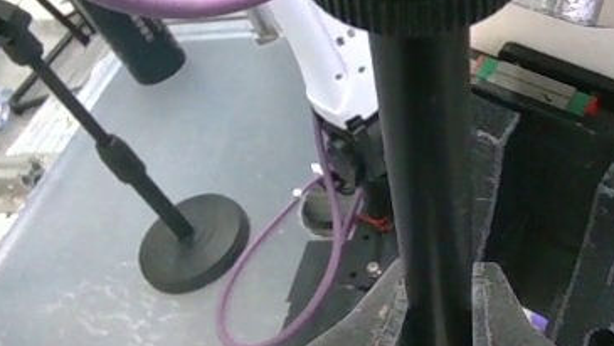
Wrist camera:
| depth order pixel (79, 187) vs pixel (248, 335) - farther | Pixel (79, 187). |
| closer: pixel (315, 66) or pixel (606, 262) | Pixel (606, 262). |
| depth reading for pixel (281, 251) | 706 mm. |
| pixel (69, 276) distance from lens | 799 mm. |
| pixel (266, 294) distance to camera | 677 mm. |
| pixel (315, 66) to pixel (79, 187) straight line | 450 mm. |
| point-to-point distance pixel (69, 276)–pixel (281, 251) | 231 mm. |
